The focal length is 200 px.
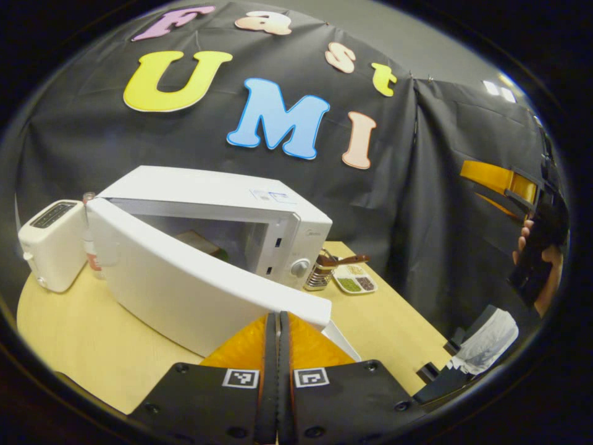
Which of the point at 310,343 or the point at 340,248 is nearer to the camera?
the point at 310,343

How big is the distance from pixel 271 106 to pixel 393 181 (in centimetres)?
73.8

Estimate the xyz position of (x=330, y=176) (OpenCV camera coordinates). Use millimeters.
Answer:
(152, -226, 830)

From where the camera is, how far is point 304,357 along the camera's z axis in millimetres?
78

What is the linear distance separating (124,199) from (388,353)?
2.203 feet

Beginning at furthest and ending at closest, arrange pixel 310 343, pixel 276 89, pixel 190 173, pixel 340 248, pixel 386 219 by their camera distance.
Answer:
pixel 386 219, pixel 340 248, pixel 276 89, pixel 190 173, pixel 310 343

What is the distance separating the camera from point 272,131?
0.64m

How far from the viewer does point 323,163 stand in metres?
0.79

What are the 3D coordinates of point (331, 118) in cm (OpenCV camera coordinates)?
(15.7, -48.9, 71.6)

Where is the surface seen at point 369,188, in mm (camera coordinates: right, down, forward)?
(373, -196, 940)

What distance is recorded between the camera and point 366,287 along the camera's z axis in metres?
0.61

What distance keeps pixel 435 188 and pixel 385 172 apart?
11.70 inches

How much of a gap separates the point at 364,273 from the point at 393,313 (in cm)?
20.8

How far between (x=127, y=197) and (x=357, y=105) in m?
0.95

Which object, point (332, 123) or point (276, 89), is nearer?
point (276, 89)

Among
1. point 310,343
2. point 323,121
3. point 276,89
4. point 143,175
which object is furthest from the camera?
point 323,121

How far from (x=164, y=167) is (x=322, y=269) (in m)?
0.53

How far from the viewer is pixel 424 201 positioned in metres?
0.86

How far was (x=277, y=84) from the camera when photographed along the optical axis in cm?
55.8

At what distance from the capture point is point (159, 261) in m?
0.15

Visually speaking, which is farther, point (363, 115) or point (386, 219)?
point (386, 219)

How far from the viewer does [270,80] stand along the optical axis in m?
0.54

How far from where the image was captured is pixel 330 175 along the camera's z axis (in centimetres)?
82.6
